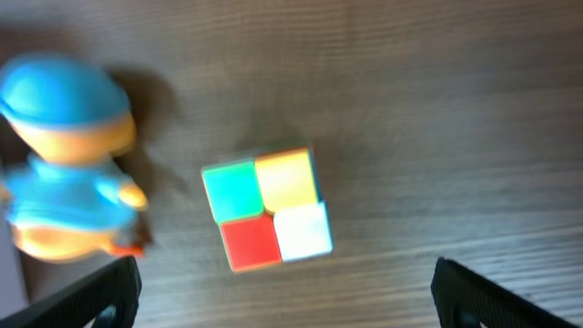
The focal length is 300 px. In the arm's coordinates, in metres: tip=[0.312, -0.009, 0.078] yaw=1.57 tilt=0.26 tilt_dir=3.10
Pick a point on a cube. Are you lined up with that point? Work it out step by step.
Cube: pixel (301, 221)
Spot straight below the gripper: (288, 224)
Error right in the image ≈ 0.006 m
Error up in the image ≈ 0.002 m
Image right, in the arm's axes = (cos(yaw), sin(yaw)) = (cos(1.57), sin(1.57)) = (0.001, 1.000)
Image up, in the arm's axes = (-sin(yaw), cos(yaw)) = (-1.000, 0.001)
Move = error right * image right + error up * image up = 0.006 * (0.001, 1.000) + 0.002 * (-1.000, 0.001) = (-0.002, 0.006) m
Goal = tip + move = (0.312, -0.009) + (-0.002, 0.006) = (0.310, -0.003) m
Length of the move = sqrt((-0.002)^2 + 0.006^2) = 0.006 m
Lined up (within 0.02 m)? 0.006 < 0.02, so yes
